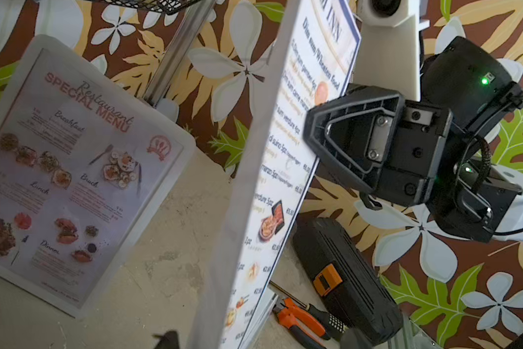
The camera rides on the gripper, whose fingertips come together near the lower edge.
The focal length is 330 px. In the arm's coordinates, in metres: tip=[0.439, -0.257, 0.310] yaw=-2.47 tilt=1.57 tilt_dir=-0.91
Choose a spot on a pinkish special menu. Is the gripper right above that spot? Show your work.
Pinkish special menu: at (61, 173)
Spot straight below the gripper: below the picture
Error right in the picture ≈ -0.123 m
Error up in the picture ≈ 0.217 m
Picture right, in the arm's axes = (cos(yaw), sin(yaw)) = (cos(-2.47), sin(-2.47)) = (-0.783, -0.622)
Picture up, in the arm's axes = (-sin(yaw), cos(yaw)) = (0.622, -0.783)
Move = error right × picture right + error up × picture up = -0.123 × (-0.783, -0.622) + 0.217 × (0.622, -0.783) = (0.231, -0.093) m
Target = tip + move = (0.439, -0.257) + (0.231, -0.093) = (0.670, -0.350) m
Length of the move = √(0.231² + (-0.093)²) = 0.249 m
Lined up (within 0.02 m)? 0.249 ≥ 0.02, so no
